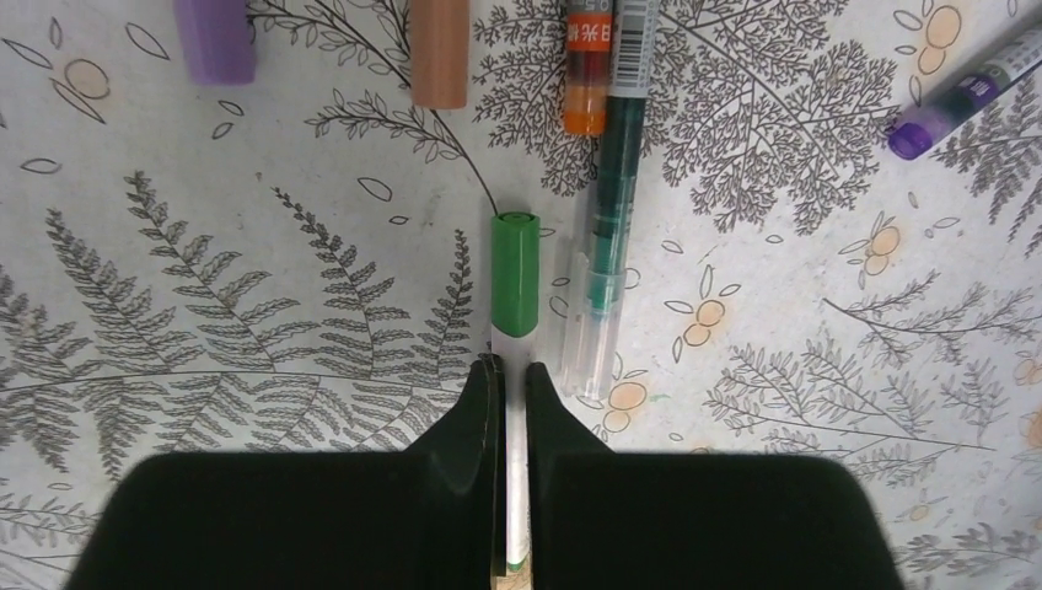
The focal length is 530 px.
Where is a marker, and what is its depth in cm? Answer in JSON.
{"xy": [924, 125], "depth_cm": 14.2}
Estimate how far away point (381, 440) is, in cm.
15.7
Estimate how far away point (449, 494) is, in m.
0.044
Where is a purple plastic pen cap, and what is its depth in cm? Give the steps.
Pixel: (223, 31)
Edge pixels: (183, 47), (250, 34)
Span in pixels = √((250 − 183)² + (47 − 34)²) = 68 px
Physical span ≈ 1.2 cm
Depth = focal length × physical span ÷ span in pixels = 530 × 1.2 ÷ 68 = 9.4 cm
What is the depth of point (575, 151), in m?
0.131
